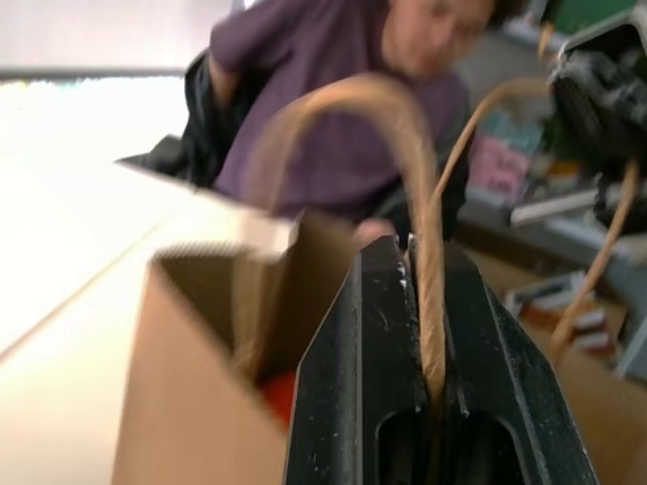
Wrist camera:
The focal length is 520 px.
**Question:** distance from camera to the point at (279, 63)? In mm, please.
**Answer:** 877 millimeters

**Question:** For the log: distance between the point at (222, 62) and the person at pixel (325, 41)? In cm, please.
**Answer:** 18.2 centimeters

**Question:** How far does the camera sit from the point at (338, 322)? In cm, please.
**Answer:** 7.0 centimeters

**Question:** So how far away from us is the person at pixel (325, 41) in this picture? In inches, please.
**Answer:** 33.2 inches

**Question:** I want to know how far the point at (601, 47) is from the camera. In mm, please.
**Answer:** 226 millimeters

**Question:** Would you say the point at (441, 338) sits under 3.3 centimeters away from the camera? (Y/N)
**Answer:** N

